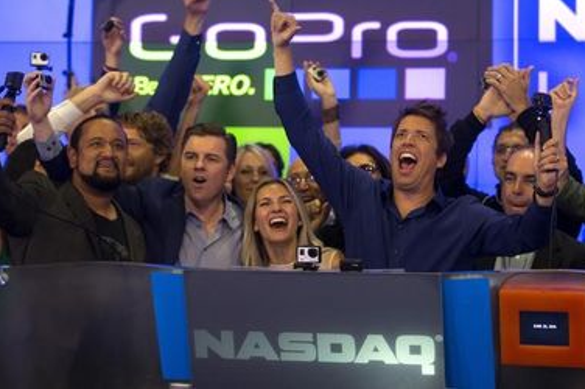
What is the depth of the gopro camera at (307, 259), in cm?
262.9
